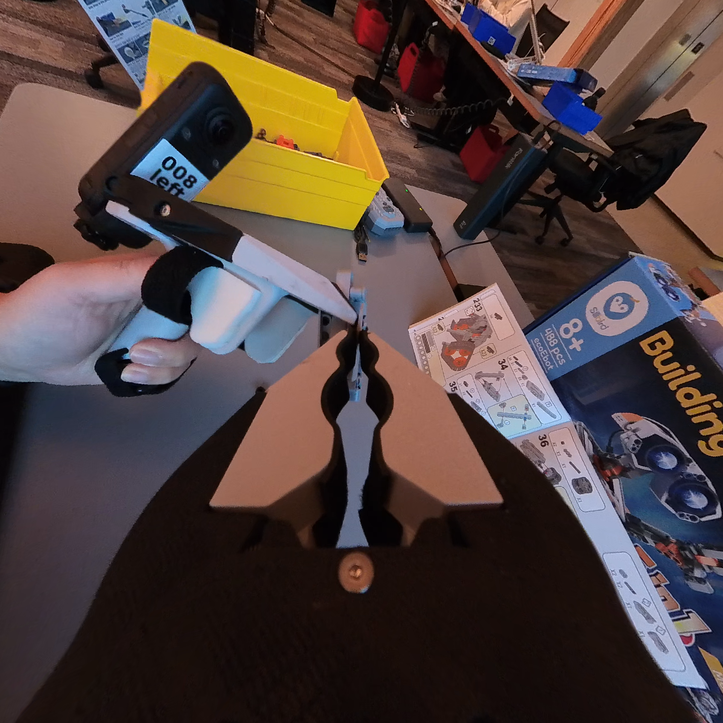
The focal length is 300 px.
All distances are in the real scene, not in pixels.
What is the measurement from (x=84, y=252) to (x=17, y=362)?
0.663 ft

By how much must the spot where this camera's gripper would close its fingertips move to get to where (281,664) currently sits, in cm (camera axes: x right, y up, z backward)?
(-0.9, -5.4, 11.2)

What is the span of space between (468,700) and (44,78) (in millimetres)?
2333

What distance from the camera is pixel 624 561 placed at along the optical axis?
0.234 m

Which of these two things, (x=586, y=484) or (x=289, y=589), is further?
(x=586, y=484)

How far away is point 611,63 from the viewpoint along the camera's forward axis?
4316 mm

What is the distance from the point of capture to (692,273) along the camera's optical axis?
113.0cm

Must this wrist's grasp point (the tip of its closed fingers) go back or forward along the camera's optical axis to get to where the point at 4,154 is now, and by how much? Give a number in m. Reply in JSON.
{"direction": "forward", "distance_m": 0.167}

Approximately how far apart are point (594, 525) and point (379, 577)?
292 mm

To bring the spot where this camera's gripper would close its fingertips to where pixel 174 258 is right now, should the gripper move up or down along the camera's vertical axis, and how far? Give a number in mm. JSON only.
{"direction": "up", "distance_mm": 36}

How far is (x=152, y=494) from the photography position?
232 millimetres

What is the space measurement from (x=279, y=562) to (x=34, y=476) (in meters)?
0.272

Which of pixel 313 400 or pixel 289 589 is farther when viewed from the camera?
pixel 313 400

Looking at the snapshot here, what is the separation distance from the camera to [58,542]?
0.202 metres

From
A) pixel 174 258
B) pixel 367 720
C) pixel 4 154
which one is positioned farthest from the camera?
pixel 4 154

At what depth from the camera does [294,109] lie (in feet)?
1.596

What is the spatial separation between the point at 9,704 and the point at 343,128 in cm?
70.7

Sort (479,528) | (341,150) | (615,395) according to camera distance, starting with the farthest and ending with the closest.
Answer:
(341,150) > (615,395) > (479,528)

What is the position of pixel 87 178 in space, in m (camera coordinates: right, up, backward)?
(-0.161, 0.108, -0.178)

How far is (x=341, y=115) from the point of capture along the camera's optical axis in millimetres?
509

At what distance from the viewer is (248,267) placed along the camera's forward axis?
140 millimetres

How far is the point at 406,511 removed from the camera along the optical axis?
0.070m

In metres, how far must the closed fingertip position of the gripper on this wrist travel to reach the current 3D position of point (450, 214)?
0.616

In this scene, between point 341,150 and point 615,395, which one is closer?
point 615,395

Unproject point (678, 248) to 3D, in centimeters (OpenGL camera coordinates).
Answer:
(457.8, 163.7, -438.8)

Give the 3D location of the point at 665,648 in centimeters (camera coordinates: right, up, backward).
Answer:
(21.3, -20.1, -21.3)

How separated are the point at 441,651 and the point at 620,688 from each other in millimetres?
23
